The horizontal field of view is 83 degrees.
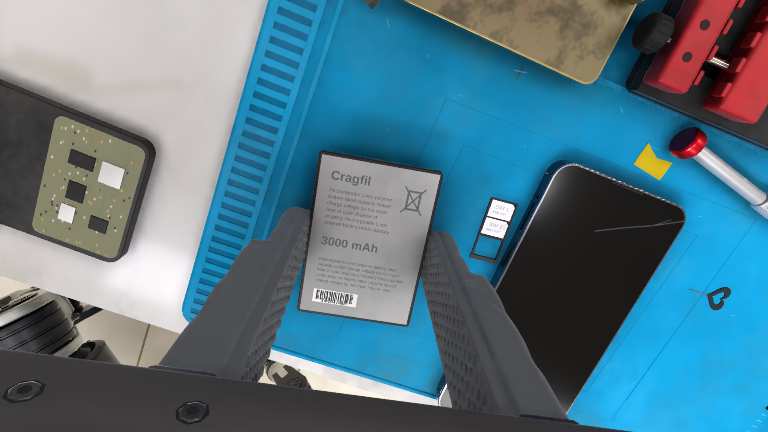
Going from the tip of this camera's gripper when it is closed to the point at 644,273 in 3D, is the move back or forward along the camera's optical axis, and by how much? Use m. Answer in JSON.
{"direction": "forward", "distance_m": 0.021}

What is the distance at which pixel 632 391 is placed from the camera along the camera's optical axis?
26.4 cm

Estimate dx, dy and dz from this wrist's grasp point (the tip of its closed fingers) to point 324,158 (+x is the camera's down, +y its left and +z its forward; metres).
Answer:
(-0.038, 0.018, -0.017)

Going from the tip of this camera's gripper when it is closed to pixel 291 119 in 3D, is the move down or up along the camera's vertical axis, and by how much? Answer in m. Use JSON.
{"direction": "up", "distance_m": 0.059}

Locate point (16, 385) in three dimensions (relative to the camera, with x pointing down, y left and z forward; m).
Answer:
(0.025, 0.054, 0.064)

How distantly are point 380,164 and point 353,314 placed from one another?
0.248ft

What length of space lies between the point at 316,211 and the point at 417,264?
54mm

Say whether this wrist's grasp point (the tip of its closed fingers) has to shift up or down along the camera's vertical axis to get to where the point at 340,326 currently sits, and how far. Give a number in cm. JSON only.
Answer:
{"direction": "down", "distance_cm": 4.9}

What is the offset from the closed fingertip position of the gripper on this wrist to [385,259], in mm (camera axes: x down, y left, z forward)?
(8, -9, -1)

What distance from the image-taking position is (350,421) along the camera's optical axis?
0.229ft

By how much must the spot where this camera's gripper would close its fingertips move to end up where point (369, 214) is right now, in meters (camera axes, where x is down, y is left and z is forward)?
(-0.014, -0.002, -0.008)

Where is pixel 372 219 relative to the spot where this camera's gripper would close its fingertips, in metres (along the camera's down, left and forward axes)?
(-0.011, -0.003, -0.008)

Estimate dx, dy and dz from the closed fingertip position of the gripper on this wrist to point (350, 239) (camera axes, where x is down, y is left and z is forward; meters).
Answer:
(-0.002, 0.007, -0.005)

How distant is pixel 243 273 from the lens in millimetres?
132

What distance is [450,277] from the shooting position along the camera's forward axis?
158 mm

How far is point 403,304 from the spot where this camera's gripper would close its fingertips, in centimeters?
3.6

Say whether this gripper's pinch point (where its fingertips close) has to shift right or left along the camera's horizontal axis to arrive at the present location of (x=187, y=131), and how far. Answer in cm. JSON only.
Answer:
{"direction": "left", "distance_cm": 8.7}

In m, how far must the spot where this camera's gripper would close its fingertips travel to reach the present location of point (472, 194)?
0.060

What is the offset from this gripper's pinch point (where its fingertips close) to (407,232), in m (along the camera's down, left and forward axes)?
(-0.005, -0.019, -0.005)

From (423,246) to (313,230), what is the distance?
0.052m
